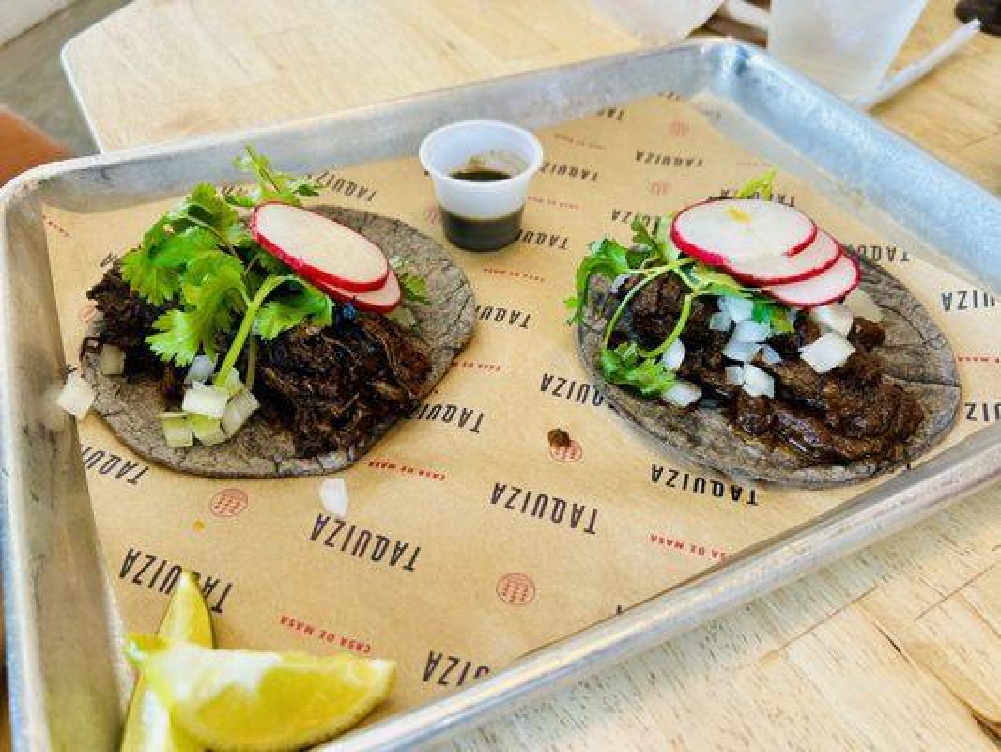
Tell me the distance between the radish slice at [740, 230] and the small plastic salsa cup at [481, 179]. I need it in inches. 3.9
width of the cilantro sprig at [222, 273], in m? 0.059
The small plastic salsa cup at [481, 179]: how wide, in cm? 4.4
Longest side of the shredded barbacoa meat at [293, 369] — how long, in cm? 9.4
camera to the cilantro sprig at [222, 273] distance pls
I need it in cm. 32.6
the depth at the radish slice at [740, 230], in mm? 348
